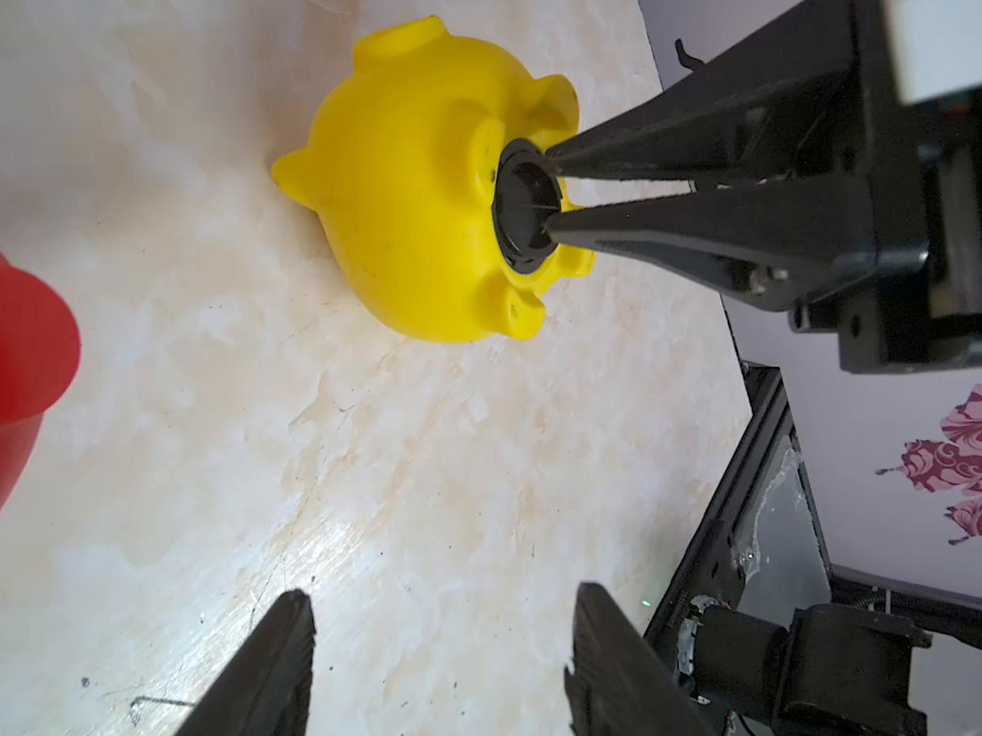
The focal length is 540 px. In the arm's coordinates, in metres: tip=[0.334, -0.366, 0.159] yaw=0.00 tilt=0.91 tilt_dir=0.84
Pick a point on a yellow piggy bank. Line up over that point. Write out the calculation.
Yellow piggy bank: pixel (439, 97)
Where the gripper would land: (191, 508)
Offset right in the picture: about 0.043 m
Offset up in the picture: about 0.131 m
Picture right, in the arm's axes = (cos(yaw), sin(yaw)) = (cos(0.00), sin(0.00)) = (1.000, 0.000)
Picture up, in the arm's axes = (-sin(yaw), cos(yaw)) = (0.000, 1.000)
Move = offset right * picture right + offset up * picture up = 0.043 * (1.000, 0.000) + 0.131 * (0.000, 1.000) = (0.043, 0.131) m
Goal = tip + move = (0.334, -0.366) + (0.043, 0.131) = (0.377, -0.235) m
Distance to move = sqrt(0.043^2 + 0.131^2) = 0.138 m
Lined up before the move (within 0.02 m)? 0.138 >= 0.02, so no
